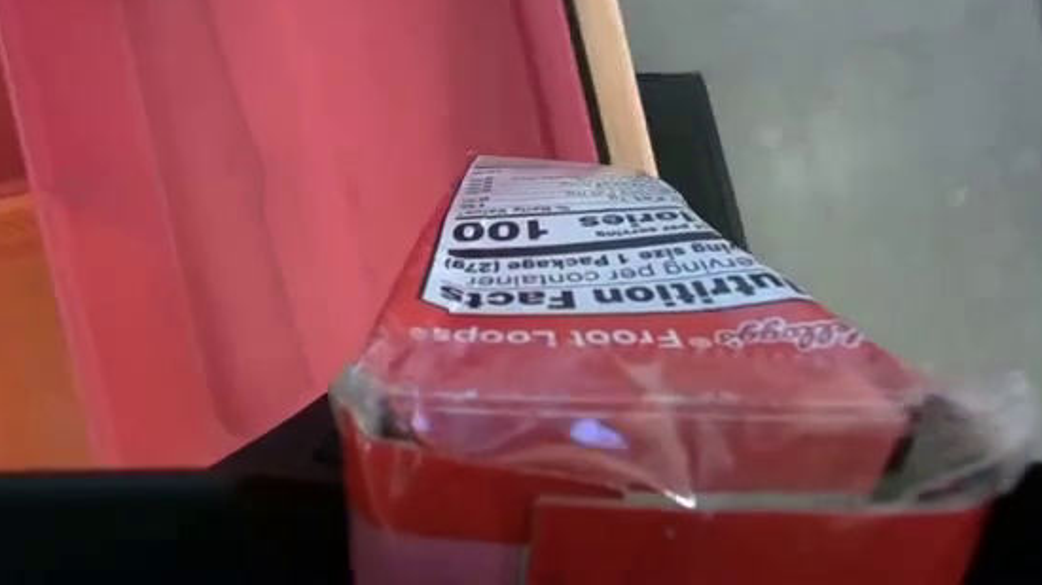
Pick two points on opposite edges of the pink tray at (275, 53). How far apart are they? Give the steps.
Physical span ≈ 19.6 cm
Edges: (36, 195), (574, 69)
Apparent span = √((574 − 36)² + (195 − 69)²) = 553 px
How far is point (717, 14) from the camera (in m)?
1.069
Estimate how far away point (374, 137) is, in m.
0.268
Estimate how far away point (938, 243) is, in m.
1.096
